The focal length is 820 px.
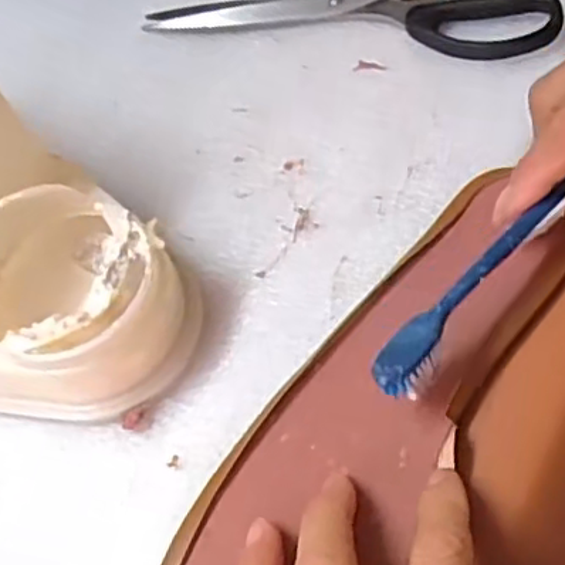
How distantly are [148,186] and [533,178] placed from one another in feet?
0.570

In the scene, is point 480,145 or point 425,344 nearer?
point 425,344

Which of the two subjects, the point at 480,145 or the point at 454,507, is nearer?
the point at 454,507

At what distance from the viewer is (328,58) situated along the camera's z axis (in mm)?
395

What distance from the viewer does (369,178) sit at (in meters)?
0.354

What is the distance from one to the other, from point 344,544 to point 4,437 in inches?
5.86

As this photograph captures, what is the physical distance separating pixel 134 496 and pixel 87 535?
21mm

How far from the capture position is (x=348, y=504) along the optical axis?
259mm

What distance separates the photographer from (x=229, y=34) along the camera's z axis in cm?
41.5

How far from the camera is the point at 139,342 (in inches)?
12.17

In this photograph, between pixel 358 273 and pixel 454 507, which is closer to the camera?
pixel 454 507

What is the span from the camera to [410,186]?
0.349 metres

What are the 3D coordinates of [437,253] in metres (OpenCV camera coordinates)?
(0.062, -0.011, 0.320)

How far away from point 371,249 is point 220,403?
87 millimetres

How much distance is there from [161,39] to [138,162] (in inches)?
3.04

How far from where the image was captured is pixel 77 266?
33.3 cm

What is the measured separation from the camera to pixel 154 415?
1.038ft

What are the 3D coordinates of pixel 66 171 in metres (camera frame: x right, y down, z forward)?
(-0.085, -0.044, 0.339)

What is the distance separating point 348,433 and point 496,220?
0.320ft

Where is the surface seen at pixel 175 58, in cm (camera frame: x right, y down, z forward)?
(-5.2, -11.1, 41.7)

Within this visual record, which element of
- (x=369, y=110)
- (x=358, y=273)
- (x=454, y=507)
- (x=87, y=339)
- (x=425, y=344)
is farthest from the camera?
(x=369, y=110)

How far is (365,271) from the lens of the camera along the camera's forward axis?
1.083 feet

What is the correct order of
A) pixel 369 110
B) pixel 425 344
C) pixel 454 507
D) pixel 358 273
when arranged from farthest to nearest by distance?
pixel 369 110, pixel 358 273, pixel 425 344, pixel 454 507
